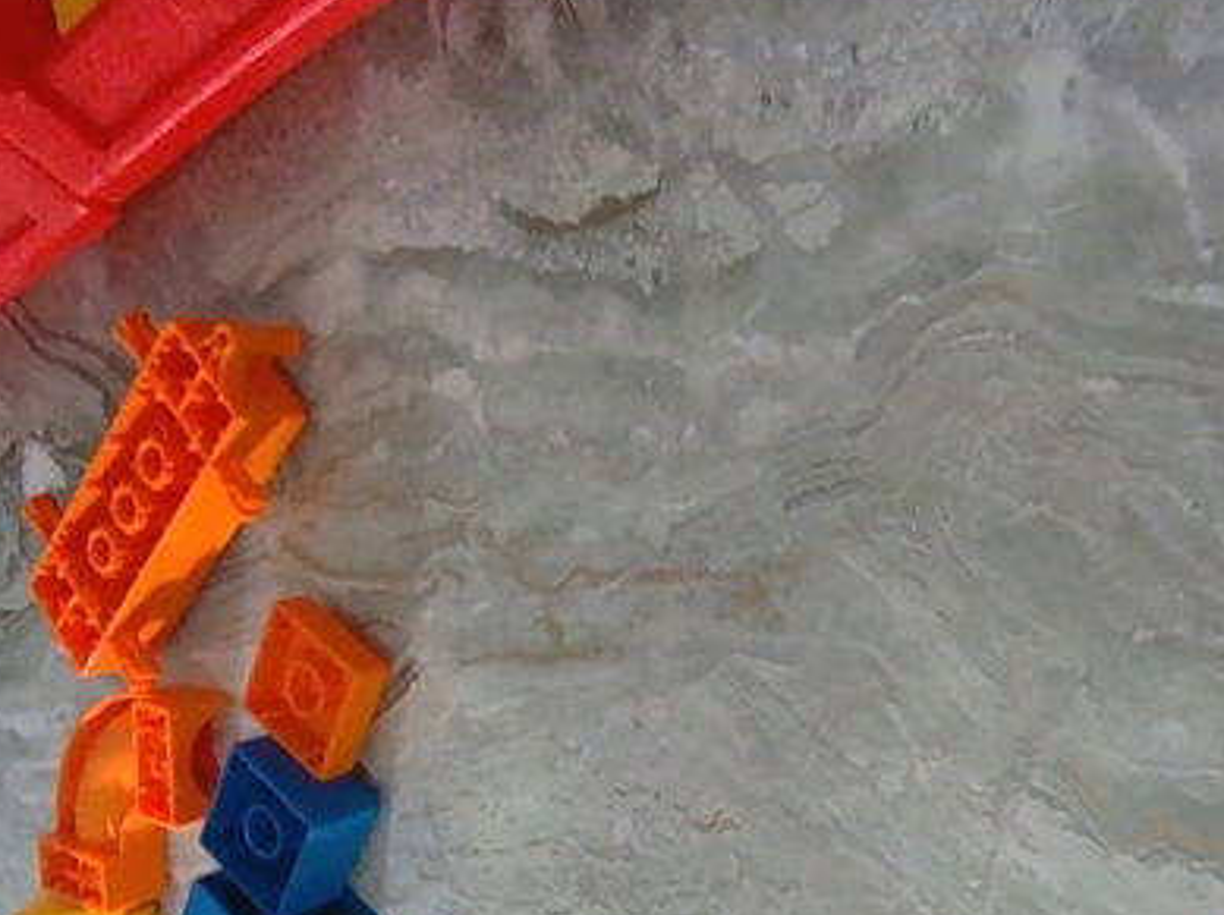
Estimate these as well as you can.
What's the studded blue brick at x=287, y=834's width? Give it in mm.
37 millimeters

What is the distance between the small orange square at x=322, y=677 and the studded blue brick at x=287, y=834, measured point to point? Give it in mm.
38 millimeters

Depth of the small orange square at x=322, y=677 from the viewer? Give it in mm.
286 millimeters

